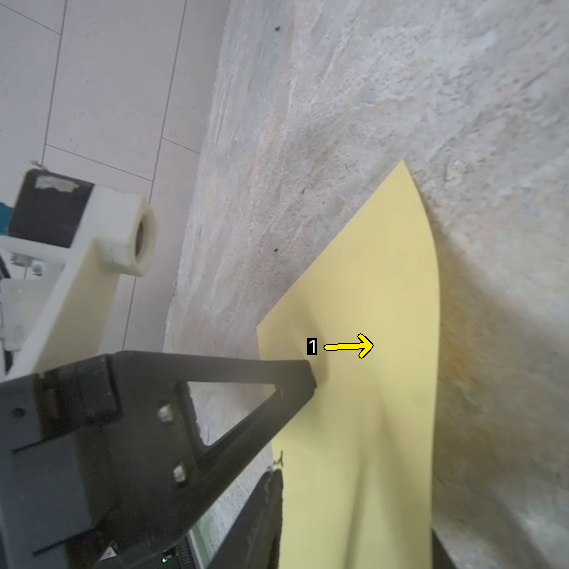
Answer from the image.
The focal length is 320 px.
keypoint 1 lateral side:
right
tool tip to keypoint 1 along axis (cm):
5.4
